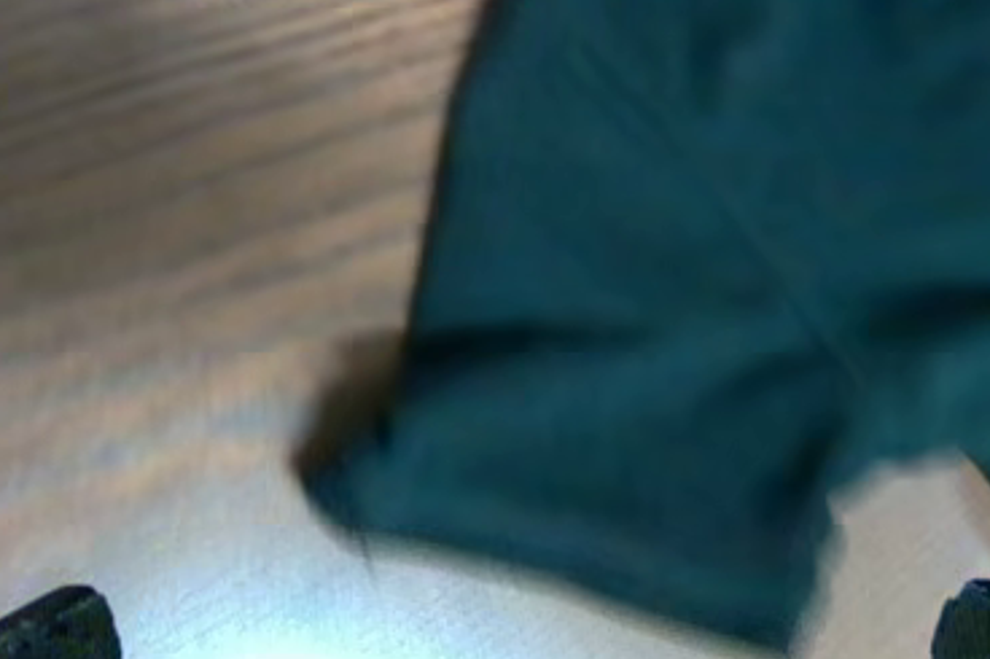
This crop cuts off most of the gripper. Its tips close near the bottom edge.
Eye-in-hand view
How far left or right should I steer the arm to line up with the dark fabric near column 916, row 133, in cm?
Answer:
13.6 cm to the right
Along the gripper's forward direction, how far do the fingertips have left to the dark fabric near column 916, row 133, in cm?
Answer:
23.4 cm
